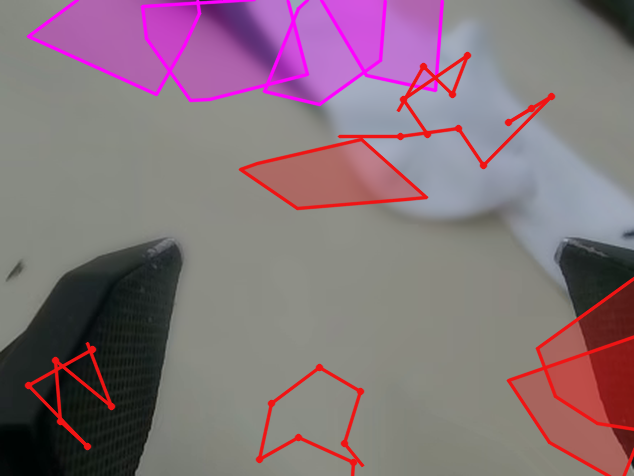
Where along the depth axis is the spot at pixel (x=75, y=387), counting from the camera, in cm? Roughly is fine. ~6 cm
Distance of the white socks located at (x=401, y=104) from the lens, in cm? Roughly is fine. ~26 cm
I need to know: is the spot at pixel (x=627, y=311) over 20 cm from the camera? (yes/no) No
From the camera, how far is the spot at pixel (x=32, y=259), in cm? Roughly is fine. ~17 cm
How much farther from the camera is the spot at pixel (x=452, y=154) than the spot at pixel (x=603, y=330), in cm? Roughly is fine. ~17 cm
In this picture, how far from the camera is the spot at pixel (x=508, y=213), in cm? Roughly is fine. ~25 cm
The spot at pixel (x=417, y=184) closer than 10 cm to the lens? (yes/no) No
